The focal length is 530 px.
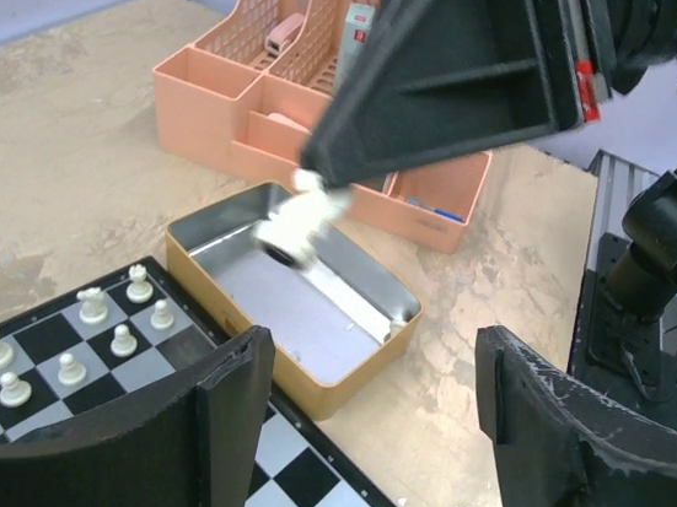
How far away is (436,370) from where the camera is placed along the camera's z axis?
43.4 centimetres

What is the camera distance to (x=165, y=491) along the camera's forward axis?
0.278 ft

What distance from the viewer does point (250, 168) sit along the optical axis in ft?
1.789

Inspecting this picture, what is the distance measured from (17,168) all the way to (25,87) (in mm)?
136

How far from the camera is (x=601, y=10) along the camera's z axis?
0.161 metres

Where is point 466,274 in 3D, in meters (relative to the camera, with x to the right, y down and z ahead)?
(0.128, 0.021, 0.517)

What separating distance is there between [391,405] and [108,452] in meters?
0.356

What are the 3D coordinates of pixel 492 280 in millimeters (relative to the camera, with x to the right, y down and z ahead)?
(155, 27, 517)

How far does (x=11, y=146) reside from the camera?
535 mm

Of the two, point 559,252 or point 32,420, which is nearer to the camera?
point 32,420

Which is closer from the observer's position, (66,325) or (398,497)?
(398,497)

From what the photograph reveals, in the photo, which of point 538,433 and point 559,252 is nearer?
point 538,433

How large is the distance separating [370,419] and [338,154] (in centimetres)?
29.5

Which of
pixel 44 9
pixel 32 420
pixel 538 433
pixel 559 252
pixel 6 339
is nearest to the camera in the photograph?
pixel 538 433

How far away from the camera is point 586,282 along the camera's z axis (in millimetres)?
531

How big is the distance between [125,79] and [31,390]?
414 millimetres

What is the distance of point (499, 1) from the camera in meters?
0.161

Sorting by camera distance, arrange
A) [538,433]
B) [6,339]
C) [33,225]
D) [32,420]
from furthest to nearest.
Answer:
[33,225], [6,339], [32,420], [538,433]

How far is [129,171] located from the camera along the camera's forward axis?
53.9cm

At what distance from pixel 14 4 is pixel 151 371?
0.545 m

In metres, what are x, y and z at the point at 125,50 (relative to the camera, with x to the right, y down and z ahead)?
(-0.260, -0.252, 0.690)

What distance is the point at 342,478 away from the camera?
34.7cm

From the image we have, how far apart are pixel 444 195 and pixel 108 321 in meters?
0.330
